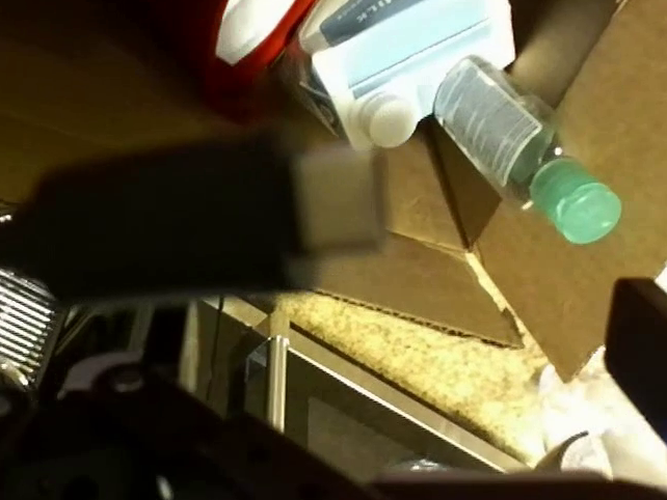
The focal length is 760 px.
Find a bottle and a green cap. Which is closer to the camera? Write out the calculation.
Bottle: at (492, 118), depth ≈ 31.8 cm
Green cap: at (576, 201), depth ≈ 27.1 cm
Compare the depths: 27.1 < 31.8
Closer to the camera: green cap
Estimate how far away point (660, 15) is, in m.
0.28
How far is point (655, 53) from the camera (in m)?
0.28
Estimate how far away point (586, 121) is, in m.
0.30
